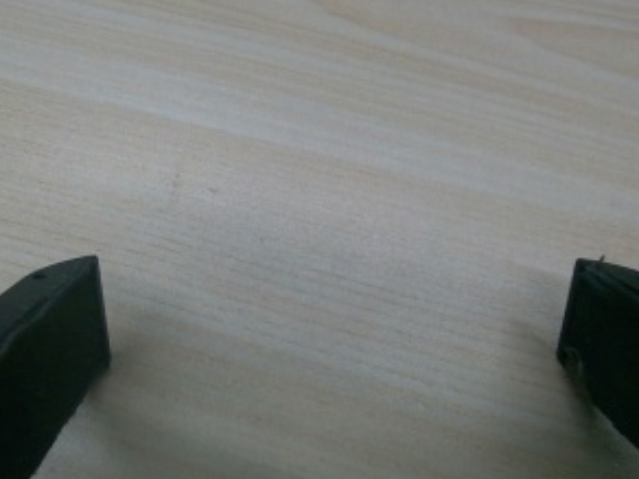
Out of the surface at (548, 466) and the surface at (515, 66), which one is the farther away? surface at (515, 66)
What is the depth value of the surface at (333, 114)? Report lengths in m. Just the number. 0.133
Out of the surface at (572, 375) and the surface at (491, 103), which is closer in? surface at (572, 375)
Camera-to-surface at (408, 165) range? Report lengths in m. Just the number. 0.127
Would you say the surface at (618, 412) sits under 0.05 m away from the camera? No
